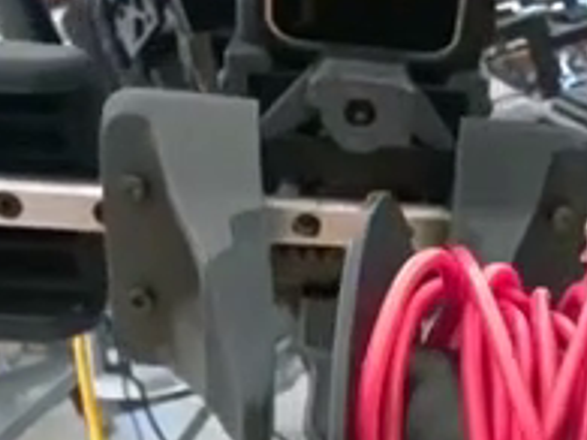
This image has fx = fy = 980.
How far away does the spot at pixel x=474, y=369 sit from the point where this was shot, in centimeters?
Around 11.2 centimeters.

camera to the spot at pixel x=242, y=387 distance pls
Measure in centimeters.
It's about 15.8 centimeters away.

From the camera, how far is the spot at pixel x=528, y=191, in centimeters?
Approximately 20.0 centimeters.

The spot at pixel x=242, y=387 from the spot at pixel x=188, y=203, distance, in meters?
0.046 meters

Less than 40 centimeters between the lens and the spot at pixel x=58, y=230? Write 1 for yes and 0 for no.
1

